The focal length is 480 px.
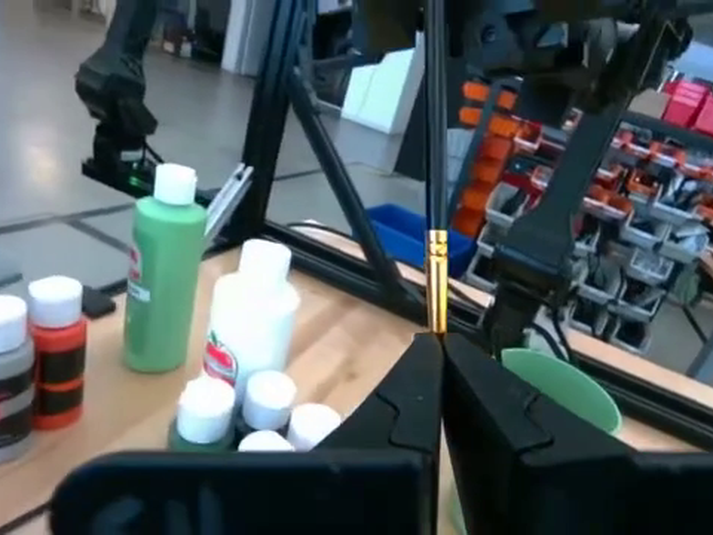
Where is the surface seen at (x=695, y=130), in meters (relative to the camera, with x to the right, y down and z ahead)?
(1.257, -0.510, 1.698)

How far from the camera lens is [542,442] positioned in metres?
0.058

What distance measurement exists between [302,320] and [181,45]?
5498 millimetres

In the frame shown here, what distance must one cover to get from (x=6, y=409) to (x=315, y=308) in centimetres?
31.6

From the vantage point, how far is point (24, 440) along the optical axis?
0.302 m

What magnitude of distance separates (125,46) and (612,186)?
5.998ft

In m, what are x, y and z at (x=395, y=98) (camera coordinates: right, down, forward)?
(0.396, -1.671, 4.785)

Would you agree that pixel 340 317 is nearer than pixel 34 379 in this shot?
No

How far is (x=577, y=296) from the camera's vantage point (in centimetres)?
201.9

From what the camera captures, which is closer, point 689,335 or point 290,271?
point 290,271

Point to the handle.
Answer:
(434, 177)

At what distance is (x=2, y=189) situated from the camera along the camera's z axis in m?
2.545

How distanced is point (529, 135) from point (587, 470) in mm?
2288

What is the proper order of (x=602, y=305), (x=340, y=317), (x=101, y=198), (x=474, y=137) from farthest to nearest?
(x=101, y=198) > (x=474, y=137) > (x=602, y=305) > (x=340, y=317)

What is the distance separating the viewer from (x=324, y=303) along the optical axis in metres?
0.575

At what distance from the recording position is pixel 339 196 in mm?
576

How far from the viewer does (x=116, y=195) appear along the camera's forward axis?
2856 mm

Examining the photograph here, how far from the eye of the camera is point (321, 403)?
416 mm
